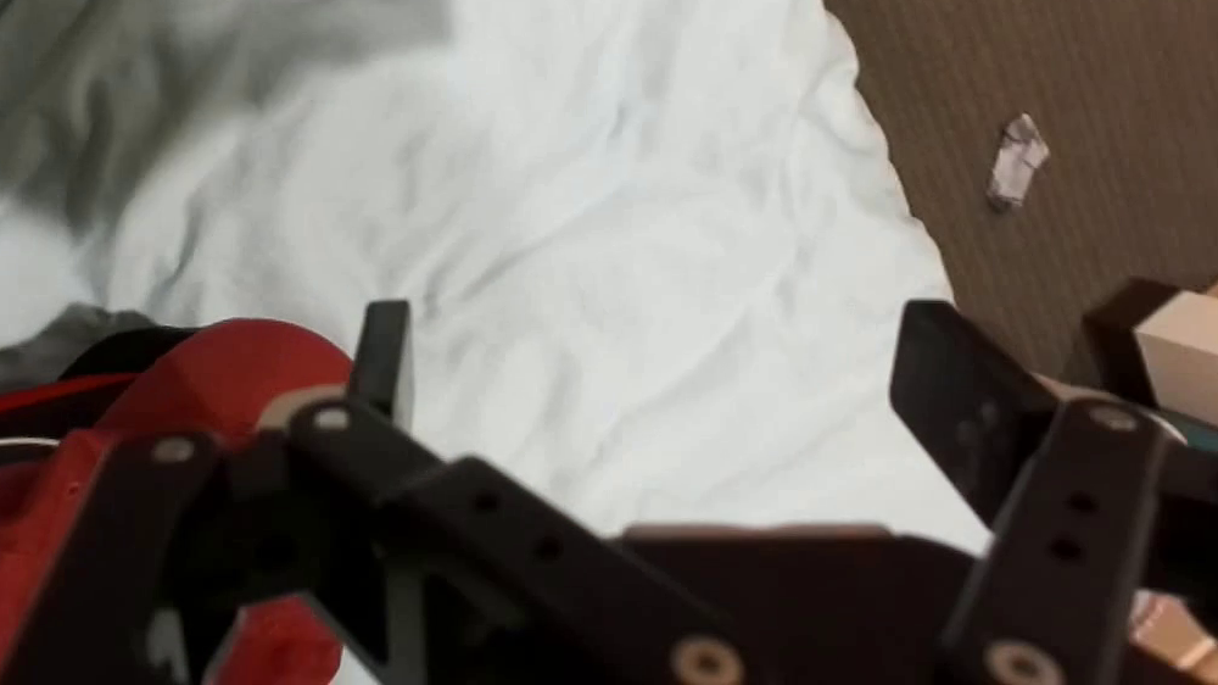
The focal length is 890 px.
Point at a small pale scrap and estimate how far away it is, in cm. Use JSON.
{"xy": [1018, 165], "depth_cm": 163.7}
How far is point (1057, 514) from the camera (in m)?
0.090
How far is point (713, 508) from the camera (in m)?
0.582
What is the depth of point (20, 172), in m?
0.419
